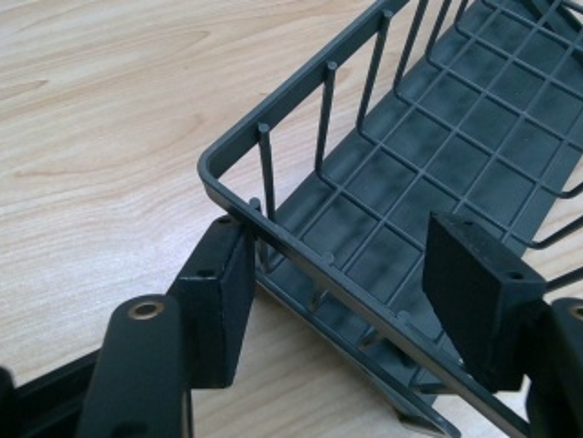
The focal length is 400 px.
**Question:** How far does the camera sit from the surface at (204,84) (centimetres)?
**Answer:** 23.0 centimetres.

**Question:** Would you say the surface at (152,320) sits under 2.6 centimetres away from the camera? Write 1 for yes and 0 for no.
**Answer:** 0

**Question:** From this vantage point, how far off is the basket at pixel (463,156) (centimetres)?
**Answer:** 20.7 centimetres.

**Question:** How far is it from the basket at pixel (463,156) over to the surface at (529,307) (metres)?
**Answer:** 0.153 metres.

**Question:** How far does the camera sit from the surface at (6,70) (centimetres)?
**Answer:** 23.3 centimetres.

